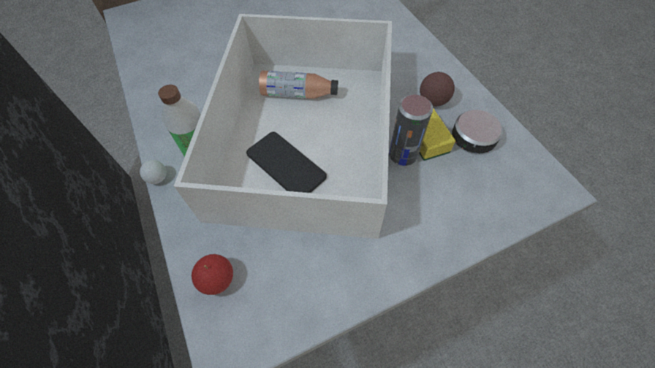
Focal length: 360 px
### Tell me the distance from the viewpoint to the bottle at pixel (295,85).
a: 33.9 cm
b: 72.1 cm
b

### I need the actual distance from the bottle at pixel (295,85) to the spot at (303,227), not the on-screen one.
a: 63.1 cm
b: 29.7 cm
c: 14.0 cm
b

### Can you measure the spot at (216,114) to the ball at pixel (153,171)?
a: 29.6 cm
b: 14.8 cm
b

### depth of the ball at pixel (153,171)
a: 36.8 cm
b: 62.9 cm
b

### is the spot at (182,28) nearer to camera compared to the can at pixel (476,131)
a: Yes
b: No
b

